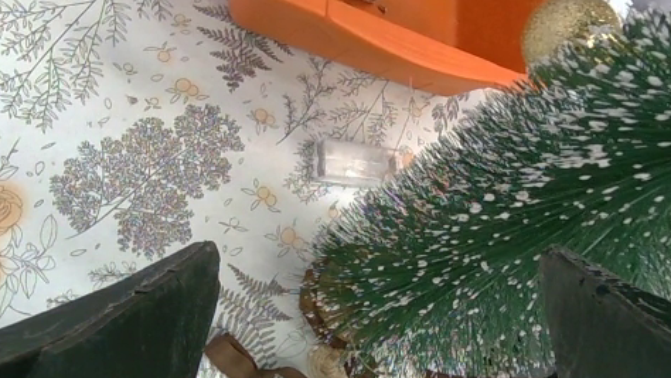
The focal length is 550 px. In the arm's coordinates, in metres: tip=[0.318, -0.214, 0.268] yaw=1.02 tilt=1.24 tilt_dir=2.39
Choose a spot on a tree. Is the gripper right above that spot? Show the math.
Tree: pixel (668, 156)
Going straight down, the gripper lands at: (176, 320)
Error right in the picture ≈ 0.050 m
Error up in the picture ≈ 0.021 m
Picture right, in the arm's axes = (cos(yaw), sin(yaw)) = (cos(1.02), sin(1.02)) = (0.523, 0.852)
Picture up, in the arm's axes = (-sin(yaw), cos(yaw)) = (-0.852, 0.523)
Move = error right × picture right + error up × picture up = 0.050 × (0.523, 0.852) + 0.021 × (-0.852, 0.523) = (0.008, 0.054) m
New position = tip + move = (0.318, -0.214) + (0.008, 0.054) = (0.326, -0.160) m
Length of the move = √(0.008² + 0.054²) = 0.055 m
Lined up (within 0.02 m)? 0.055 ≥ 0.02, so no
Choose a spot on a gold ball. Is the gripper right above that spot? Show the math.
Gold ball: pixel (568, 17)
Going straight down, the gripper lands at: (176, 320)
Error right in the picture ≈ 0.077 m
Error up in the picture ≈ 0.099 m
Picture right, in the arm's axes = (cos(yaw), sin(yaw)) = (cos(1.02), sin(1.02)) = (0.523, 0.852)
Picture up, in the arm's axes = (-sin(yaw), cos(yaw)) = (-0.852, 0.523)
Move = error right × picture right + error up × picture up = 0.077 × (0.523, 0.852) + 0.099 × (-0.852, 0.523) = (-0.044, 0.117) m
New position = tip + move = (0.318, -0.214) + (-0.044, 0.117) = (0.274, -0.097) m
Length of the move = √((-0.044)² + 0.117²) = 0.125 m
Lined up (within 0.02 m)? 0.125 ≥ 0.02, so no
